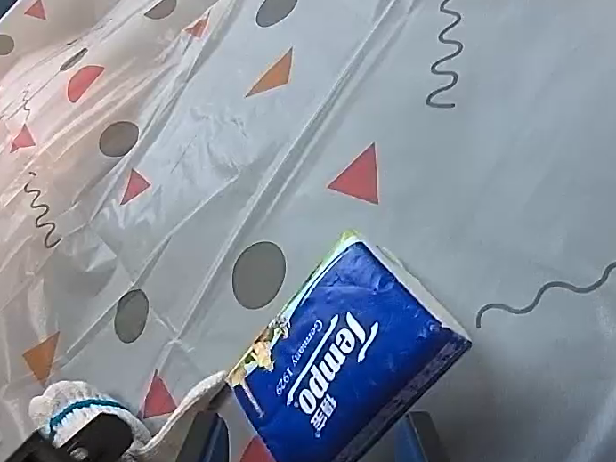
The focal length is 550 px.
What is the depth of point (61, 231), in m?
0.334
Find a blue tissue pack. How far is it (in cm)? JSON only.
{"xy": [354, 360], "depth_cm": 16.7}
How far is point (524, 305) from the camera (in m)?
0.166
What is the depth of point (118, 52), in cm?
39.0
